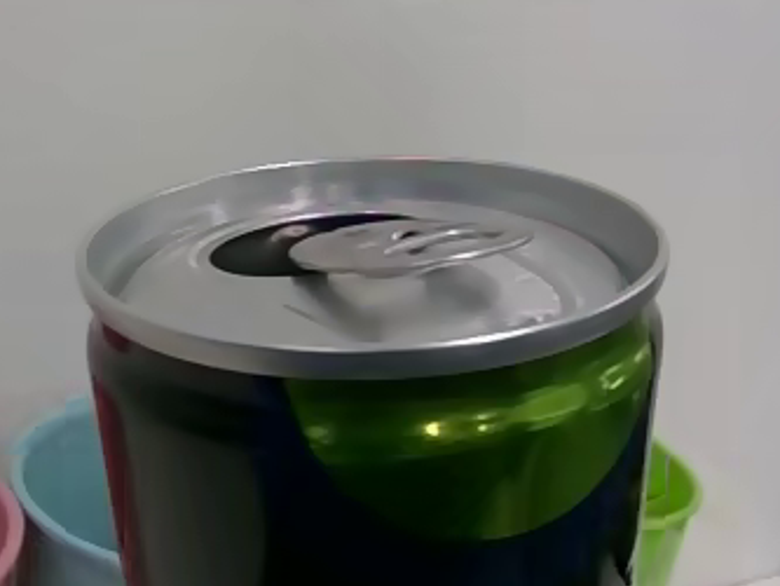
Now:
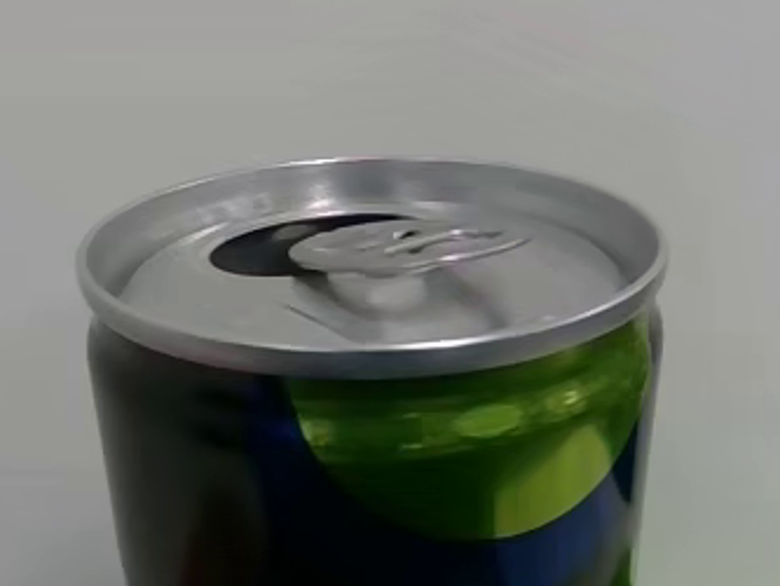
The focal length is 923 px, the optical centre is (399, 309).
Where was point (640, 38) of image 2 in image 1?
[435, 5]
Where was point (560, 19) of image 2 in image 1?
out of view
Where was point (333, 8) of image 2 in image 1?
out of view
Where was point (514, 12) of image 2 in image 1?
out of view
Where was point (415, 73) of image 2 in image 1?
out of view
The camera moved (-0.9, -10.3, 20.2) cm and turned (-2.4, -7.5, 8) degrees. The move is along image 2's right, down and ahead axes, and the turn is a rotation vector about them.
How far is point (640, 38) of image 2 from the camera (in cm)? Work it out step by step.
In image 1: (435, 5)
Lens distortion: small
With the camera's turn undone = (435, 5) rotated by (2.4, 7.5, -8) degrees = (512, -53)
Disparity in x = 512 - 640 = -128 px
Pixels from centre = 512 - 399 = 113 px
Depth = (focal length · move right - pixels from centre · move ahead) / disparity = (923 · (-0.9) - 113 · 20.2) / (-128) = (-830.7 - 2282.6) / (-128) = -3113.3 / (-128) = 24.3 cm
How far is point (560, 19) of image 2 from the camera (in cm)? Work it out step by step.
In image 1: out of view, so can't triangulate
Estimated depth ≈ 22.7 cm
